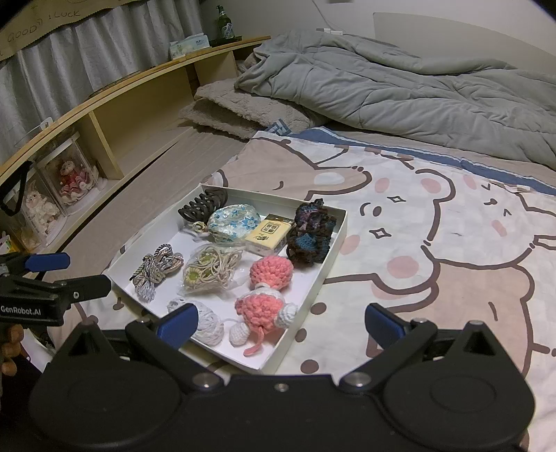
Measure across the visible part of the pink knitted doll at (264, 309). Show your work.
True size ≈ 13.5 cm
Edge pixels: (244, 355), (287, 259)
Size in the image = sqrt((287 - 244)^2 + (355 - 259)^2) = 105 px
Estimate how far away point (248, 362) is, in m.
0.29
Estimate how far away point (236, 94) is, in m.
0.74
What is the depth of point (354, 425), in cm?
4.1
